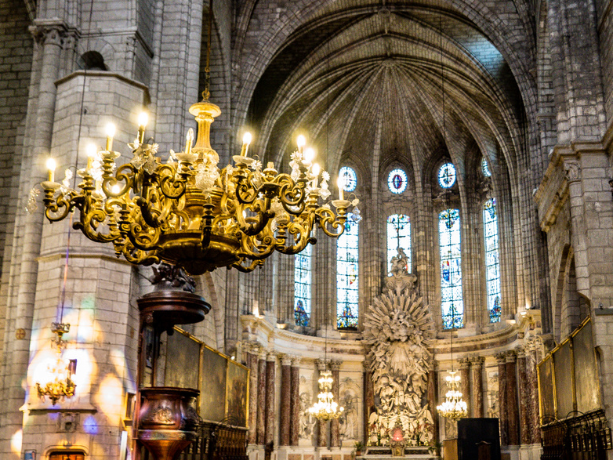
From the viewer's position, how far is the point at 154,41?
704 inches

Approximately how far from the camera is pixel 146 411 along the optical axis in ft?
48.7

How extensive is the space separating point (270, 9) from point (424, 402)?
16796mm

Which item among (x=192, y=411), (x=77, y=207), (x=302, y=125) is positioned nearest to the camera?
(x=77, y=207)

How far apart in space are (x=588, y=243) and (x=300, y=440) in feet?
63.2

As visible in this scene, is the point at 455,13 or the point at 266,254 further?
the point at 455,13

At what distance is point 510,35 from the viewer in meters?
26.4

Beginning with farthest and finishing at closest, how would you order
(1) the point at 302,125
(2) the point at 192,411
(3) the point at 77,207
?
(1) the point at 302,125
(2) the point at 192,411
(3) the point at 77,207

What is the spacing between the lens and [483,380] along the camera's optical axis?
32.7 m

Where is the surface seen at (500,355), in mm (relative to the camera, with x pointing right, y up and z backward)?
(7699, -4969, -31725)

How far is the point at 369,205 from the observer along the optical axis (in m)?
36.3

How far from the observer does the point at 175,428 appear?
14773 mm

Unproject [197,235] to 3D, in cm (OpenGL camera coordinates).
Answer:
(-124, -6, -930)

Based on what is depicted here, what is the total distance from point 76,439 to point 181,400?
2018 millimetres

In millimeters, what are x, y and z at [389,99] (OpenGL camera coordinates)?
(3661, 5742, -35355)

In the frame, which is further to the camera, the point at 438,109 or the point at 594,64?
the point at 438,109

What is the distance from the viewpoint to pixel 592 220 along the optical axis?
1677 cm

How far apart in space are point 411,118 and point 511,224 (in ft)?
22.2

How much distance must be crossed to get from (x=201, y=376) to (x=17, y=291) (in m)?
5.03

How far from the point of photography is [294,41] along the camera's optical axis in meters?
30.4

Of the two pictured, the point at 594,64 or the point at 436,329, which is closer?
the point at 594,64

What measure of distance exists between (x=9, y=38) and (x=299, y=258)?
17.7 m

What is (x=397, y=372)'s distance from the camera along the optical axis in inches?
1313
